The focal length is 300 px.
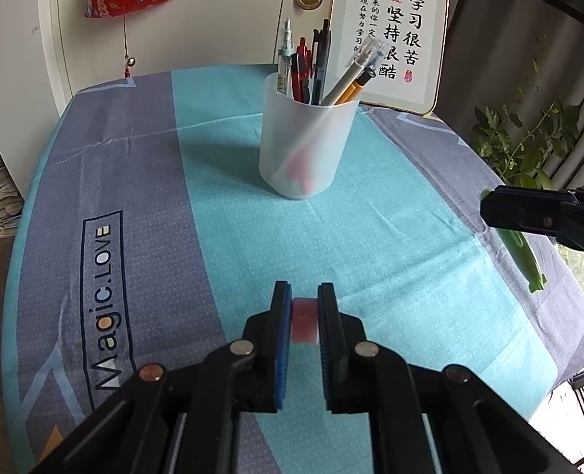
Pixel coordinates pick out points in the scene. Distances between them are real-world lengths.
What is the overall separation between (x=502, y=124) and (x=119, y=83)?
2.592ft

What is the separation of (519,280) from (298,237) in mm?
234

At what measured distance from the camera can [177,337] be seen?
173 millimetres

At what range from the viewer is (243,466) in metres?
0.131

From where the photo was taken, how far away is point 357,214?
262 millimetres

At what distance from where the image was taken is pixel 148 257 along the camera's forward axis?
20.5 cm

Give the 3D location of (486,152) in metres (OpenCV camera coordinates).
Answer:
(0.421, -0.178, 0.520)

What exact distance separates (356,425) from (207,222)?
0.186 metres

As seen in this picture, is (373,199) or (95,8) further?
(95,8)

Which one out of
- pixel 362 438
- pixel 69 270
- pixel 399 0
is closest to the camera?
pixel 362 438

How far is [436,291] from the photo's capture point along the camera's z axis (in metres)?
0.220

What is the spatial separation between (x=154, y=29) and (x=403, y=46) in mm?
515

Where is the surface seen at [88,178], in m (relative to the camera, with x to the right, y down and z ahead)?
(-0.206, -0.054, 0.241)

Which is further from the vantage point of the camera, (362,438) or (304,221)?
(304,221)

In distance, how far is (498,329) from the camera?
20.2 cm

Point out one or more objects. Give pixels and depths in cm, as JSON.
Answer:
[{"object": "green pen", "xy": [526, 256], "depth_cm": 12.3}, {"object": "small pink eraser", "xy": [305, 320], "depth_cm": 11.8}, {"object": "frosted pen cup", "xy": [307, 138], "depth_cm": 21.1}]

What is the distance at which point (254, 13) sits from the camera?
1.721 ft

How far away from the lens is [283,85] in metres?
0.217
